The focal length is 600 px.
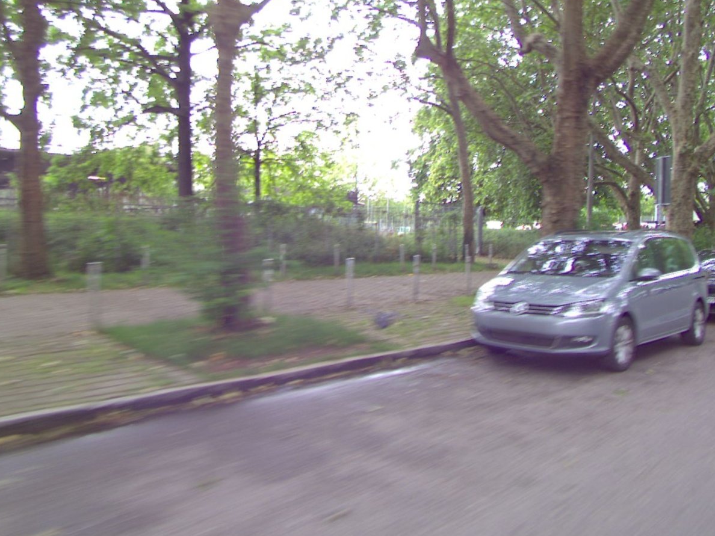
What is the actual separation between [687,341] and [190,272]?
7493 mm

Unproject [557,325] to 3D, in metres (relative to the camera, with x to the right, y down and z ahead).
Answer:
(2.28, 0.63, 7.29)

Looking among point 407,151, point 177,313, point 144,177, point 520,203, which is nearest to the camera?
point 177,313

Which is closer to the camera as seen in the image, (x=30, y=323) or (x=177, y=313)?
(x=30, y=323)

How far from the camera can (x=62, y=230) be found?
54.1 ft

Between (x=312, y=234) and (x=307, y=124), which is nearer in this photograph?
(x=312, y=234)

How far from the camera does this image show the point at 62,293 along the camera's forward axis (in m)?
10.9

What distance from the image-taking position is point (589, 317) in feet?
23.7

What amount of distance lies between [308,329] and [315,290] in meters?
5.38

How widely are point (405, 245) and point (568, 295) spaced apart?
1655 centimetres

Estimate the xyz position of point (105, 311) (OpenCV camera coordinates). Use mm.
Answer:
(-3999, 678, 9097)

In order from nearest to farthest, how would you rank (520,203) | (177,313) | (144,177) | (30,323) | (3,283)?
(30,323) → (177,313) → (3,283) → (144,177) → (520,203)

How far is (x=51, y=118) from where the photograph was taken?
23.8 metres

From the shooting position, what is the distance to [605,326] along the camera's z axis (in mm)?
7225

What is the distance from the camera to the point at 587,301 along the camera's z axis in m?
7.46

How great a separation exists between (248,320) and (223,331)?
1.35ft

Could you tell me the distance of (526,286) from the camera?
7793 mm

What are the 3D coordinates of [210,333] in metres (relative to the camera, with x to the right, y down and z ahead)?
(-1.85, 0.79, 7.35)

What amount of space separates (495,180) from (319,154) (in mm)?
13766

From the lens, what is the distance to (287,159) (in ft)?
95.7

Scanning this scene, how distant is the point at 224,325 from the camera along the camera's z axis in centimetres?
767

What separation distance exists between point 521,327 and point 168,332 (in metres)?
4.25

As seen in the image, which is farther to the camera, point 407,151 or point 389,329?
point 407,151
